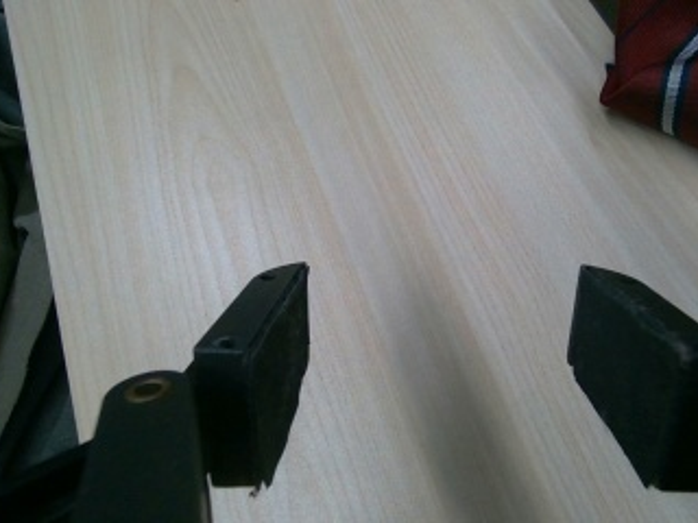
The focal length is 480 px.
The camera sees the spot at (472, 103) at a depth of 0.173m.
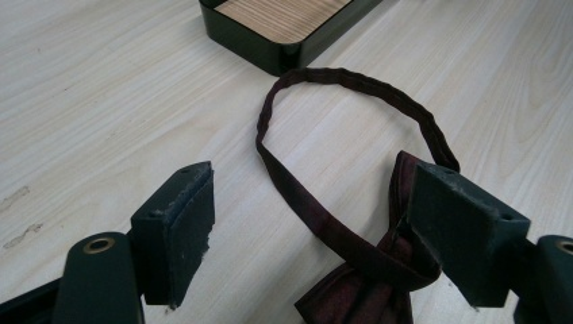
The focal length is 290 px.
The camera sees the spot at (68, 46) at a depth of 0.229m.
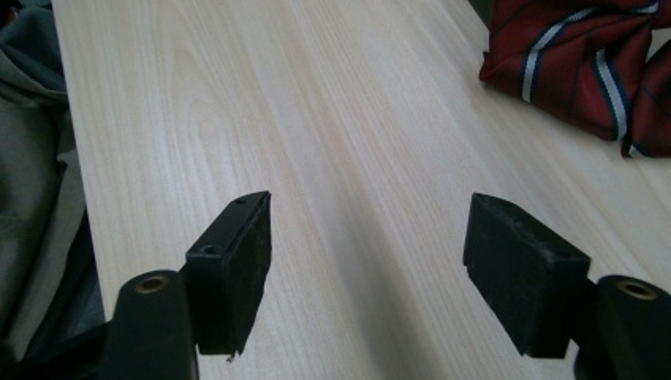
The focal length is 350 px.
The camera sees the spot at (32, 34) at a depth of 0.269m.
